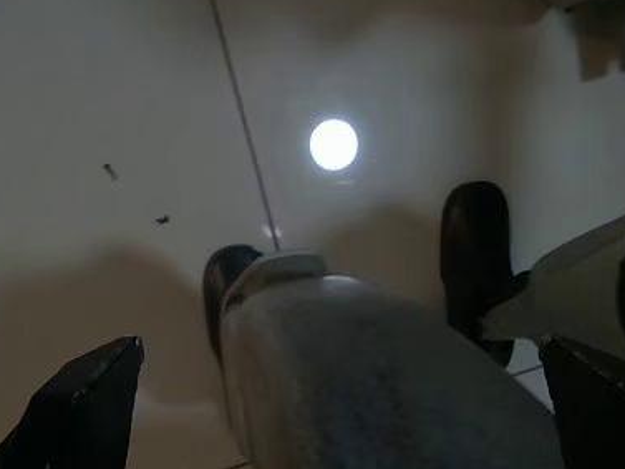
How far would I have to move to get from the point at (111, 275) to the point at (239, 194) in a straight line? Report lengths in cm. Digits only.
13.2
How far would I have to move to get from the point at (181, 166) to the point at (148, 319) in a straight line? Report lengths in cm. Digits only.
13.7
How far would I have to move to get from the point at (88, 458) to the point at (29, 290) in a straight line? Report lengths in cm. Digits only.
52.4
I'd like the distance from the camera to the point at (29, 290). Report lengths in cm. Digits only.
56.3
